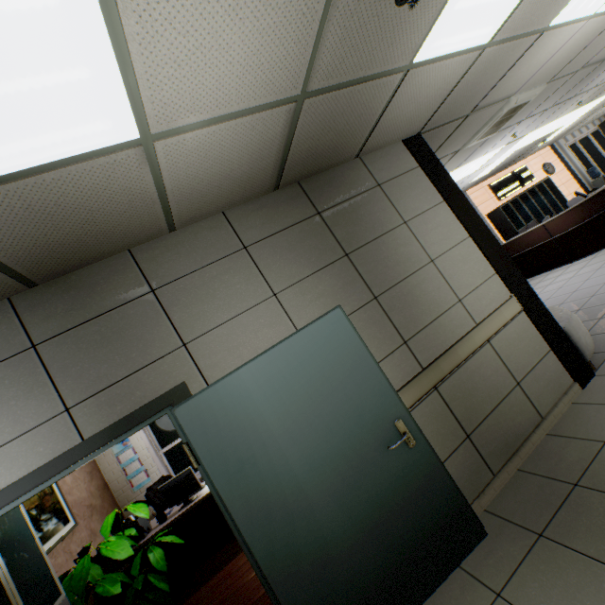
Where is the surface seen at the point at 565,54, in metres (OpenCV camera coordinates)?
(3.47, -3.27, 3.98)

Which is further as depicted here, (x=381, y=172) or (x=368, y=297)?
(x=381, y=172)

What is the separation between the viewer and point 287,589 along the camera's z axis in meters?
1.94

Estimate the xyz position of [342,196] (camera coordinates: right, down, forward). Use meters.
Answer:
(0.40, -1.07, 3.05)

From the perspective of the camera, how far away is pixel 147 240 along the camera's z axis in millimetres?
2383

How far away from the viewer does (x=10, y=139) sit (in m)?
1.21

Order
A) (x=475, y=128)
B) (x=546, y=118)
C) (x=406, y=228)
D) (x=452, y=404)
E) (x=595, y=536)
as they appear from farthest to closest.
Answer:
(x=546, y=118), (x=475, y=128), (x=406, y=228), (x=452, y=404), (x=595, y=536)

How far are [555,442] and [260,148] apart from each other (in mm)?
3528

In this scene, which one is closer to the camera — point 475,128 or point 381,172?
point 381,172

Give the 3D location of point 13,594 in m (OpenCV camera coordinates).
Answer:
(-2.27, 2.29, 2.38)

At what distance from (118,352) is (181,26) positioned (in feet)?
6.31

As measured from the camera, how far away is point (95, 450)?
1948 millimetres

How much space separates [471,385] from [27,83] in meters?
3.47

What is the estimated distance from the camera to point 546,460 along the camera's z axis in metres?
2.59

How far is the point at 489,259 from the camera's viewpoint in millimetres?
3299

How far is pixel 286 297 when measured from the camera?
260 cm

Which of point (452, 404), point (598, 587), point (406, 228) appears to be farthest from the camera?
point (406, 228)

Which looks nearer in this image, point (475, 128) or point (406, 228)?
point (406, 228)

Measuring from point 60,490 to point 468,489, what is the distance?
215 inches

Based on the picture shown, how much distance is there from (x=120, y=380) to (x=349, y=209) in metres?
2.46

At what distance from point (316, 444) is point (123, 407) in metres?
1.36

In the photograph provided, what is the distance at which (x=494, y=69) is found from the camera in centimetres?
317

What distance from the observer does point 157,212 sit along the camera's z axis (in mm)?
2139
